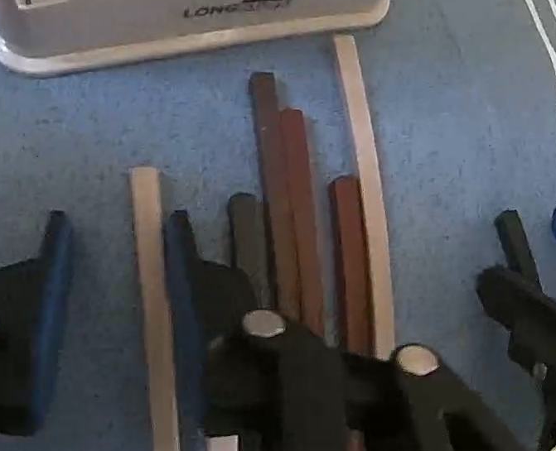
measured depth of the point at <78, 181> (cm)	12.7
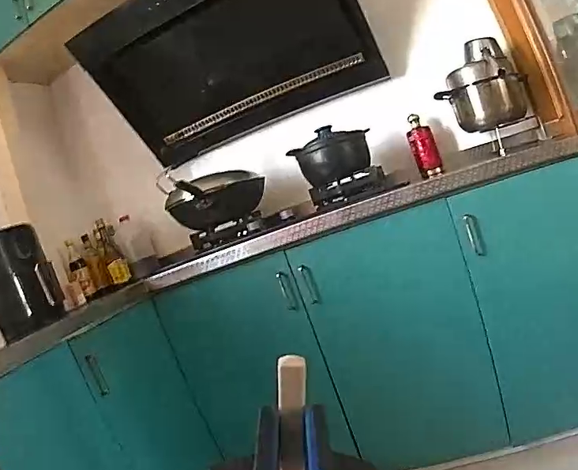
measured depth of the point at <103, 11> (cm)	160.0
